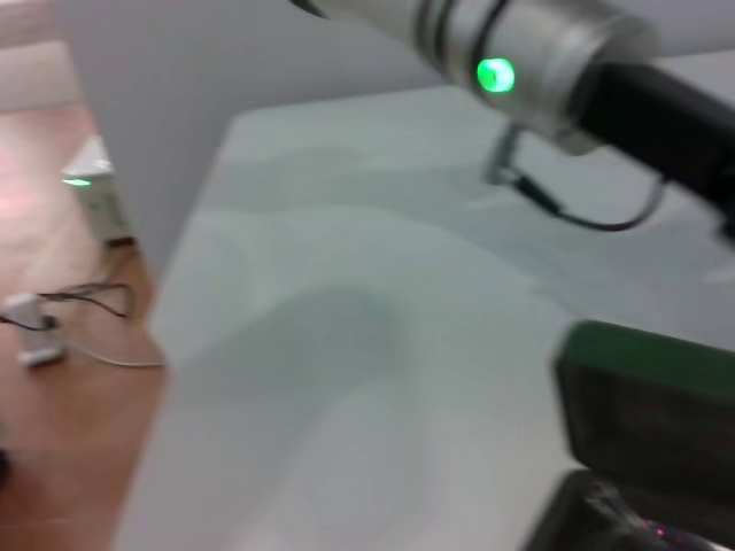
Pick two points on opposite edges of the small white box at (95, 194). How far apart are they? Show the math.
Physical size ≈ 29.8 cm
Opposite edges: (79, 151), (113, 241)
Apparent size = √((113 − 79)² + (241 − 151)²) = 96 px
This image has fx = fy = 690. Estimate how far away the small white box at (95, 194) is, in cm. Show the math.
Distance from the camera = focal length × physical size / apparent size = 690 × 29.8 / 96 = 214.2 cm
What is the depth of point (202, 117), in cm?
76.0
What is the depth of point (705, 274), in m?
0.38
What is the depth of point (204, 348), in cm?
36.5
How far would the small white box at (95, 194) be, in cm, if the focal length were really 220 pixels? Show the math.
Distance from the camera = focal length × physical size / apparent size = 220 × 29.8 / 96 = 68.3 cm
